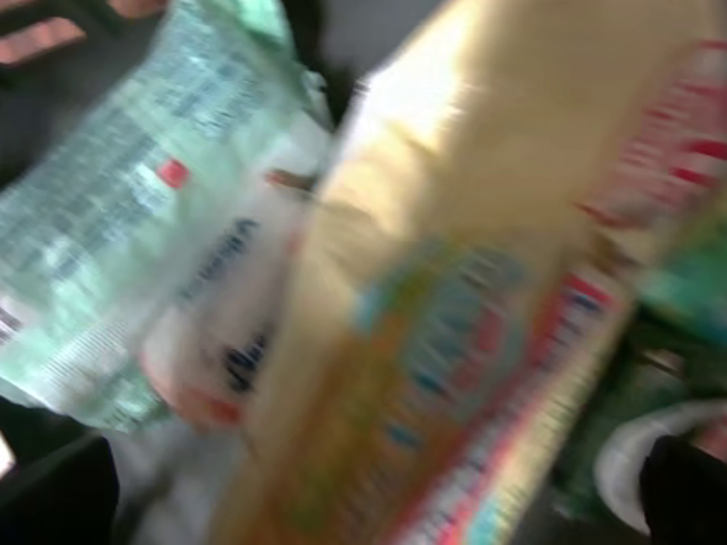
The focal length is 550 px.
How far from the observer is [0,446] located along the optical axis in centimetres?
14.7

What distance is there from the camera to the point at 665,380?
15.5 cm

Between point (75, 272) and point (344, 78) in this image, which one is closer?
point (75, 272)

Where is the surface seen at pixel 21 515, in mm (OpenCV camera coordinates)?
(-48, 34, 76)

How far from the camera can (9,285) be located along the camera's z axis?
0.389 feet

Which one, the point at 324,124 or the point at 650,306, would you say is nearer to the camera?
the point at 324,124

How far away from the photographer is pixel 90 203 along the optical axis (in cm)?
11.8

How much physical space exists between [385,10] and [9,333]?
0.423 ft

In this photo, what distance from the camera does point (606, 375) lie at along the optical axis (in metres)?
0.165

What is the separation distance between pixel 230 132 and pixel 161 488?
12.0cm

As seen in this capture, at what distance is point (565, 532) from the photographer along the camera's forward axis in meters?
0.193

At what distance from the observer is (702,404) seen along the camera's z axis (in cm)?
15.2

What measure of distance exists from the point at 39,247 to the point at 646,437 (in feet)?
0.543

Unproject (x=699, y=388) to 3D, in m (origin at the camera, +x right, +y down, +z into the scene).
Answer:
(0.095, 0.033, 0.152)

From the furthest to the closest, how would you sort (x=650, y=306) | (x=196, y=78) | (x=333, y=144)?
(x=650, y=306)
(x=333, y=144)
(x=196, y=78)

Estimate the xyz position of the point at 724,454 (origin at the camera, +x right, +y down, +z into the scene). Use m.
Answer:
(0.106, 0.053, 0.157)

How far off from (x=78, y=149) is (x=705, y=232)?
0.527 feet

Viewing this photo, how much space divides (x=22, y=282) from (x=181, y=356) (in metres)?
0.037

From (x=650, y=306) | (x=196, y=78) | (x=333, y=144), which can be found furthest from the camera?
(x=650, y=306)

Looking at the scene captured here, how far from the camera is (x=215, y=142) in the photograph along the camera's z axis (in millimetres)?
121

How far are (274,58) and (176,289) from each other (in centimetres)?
5.9

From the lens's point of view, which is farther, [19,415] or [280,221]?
[19,415]

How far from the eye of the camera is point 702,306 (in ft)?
0.514
